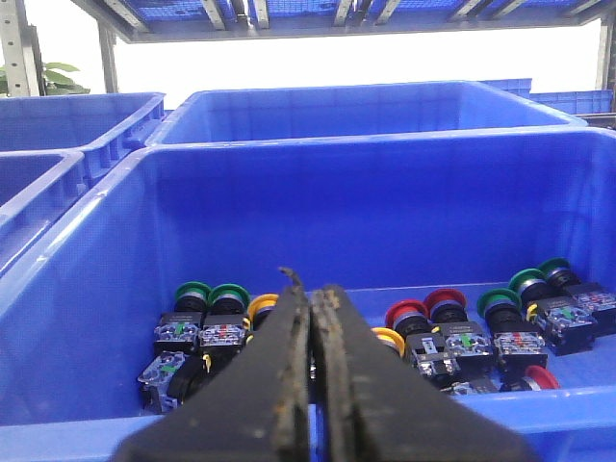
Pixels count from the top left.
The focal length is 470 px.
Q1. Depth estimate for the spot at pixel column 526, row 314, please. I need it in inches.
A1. 16.2 inches

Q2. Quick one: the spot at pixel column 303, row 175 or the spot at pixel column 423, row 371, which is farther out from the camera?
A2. the spot at pixel column 303, row 175

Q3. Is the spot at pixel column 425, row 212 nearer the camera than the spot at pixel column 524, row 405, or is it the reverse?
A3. the spot at pixel column 524, row 405

